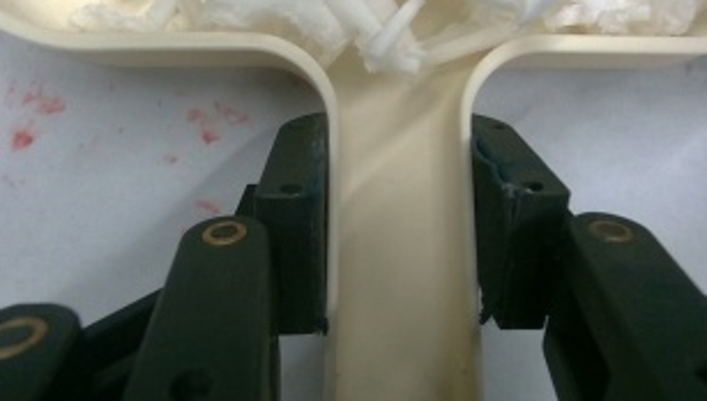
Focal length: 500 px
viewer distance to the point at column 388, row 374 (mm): 95
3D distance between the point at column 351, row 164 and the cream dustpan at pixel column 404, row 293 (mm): 26
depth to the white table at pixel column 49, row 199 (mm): 109
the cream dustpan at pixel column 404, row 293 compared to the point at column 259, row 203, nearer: point at column 259, row 203
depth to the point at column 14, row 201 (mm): 109
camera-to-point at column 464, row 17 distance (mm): 89
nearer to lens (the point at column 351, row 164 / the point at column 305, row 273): point at column 305, row 273
